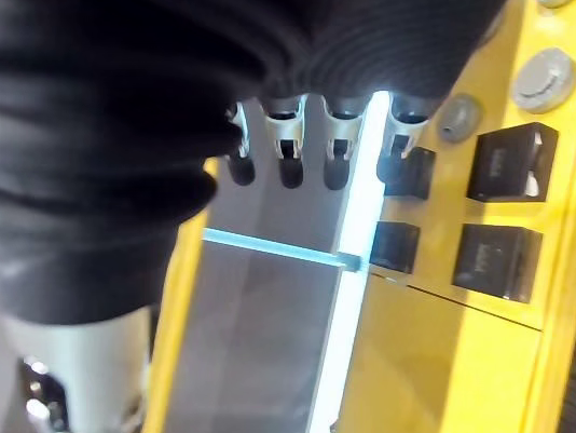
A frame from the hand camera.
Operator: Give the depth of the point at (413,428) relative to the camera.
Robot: about 57.1 centimetres
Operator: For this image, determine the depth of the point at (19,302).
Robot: about 7.6 centimetres
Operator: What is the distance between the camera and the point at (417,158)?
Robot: about 63.5 centimetres
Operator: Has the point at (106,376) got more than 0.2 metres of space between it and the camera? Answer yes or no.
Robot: no
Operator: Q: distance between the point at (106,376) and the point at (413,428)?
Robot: about 63.6 centimetres
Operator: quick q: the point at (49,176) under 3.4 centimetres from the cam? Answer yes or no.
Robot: no
